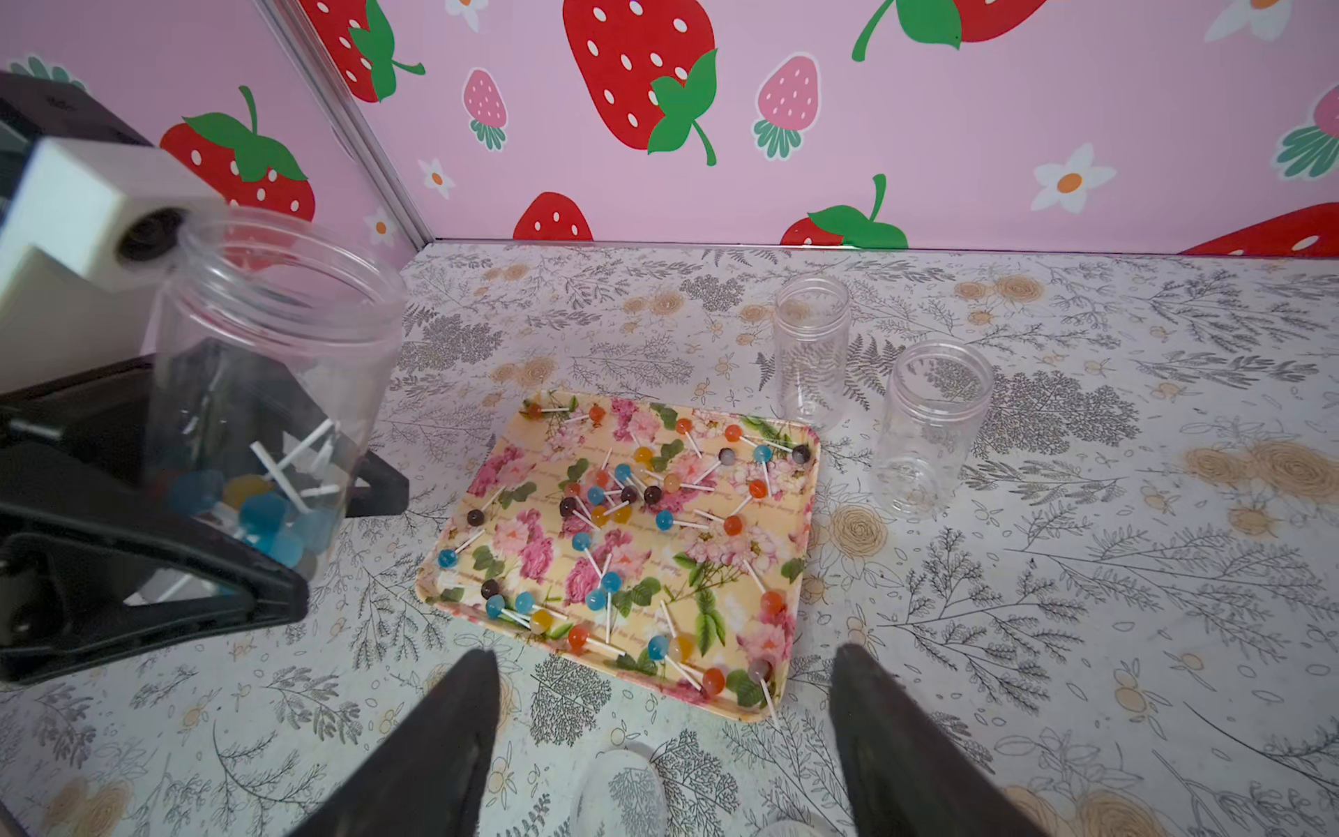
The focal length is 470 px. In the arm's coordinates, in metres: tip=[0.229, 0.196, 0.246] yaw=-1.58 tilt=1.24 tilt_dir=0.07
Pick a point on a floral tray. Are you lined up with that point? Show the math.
Floral tray: pixel (507, 464)
Spot straight below the gripper: (752, 819)
Gap right in the picture ~ -0.203 m
Gap up in the picture ~ 0.251 m
Picture right, in the arm's axes = (cos(yaw), sin(yaw)) = (cos(-1.58), sin(-1.58)) = (-0.009, -1.000)
Picture up, in the arm's axes = (-sin(yaw), cos(yaw)) = (1.000, -0.009)
Move = gap right * picture right + gap up * picture up = -0.203 * (-0.009, -1.000) + 0.251 * (1.000, -0.009) = (0.253, 0.201) m
Target = tip + move = (0.229, 0.196) + (0.253, 0.201) = (0.482, 0.397) m
Distance to move = sqrt(0.253**2 + 0.201**2) = 0.323 m
Lined up (within 0.02 m)? 0.323 >= 0.02, so no
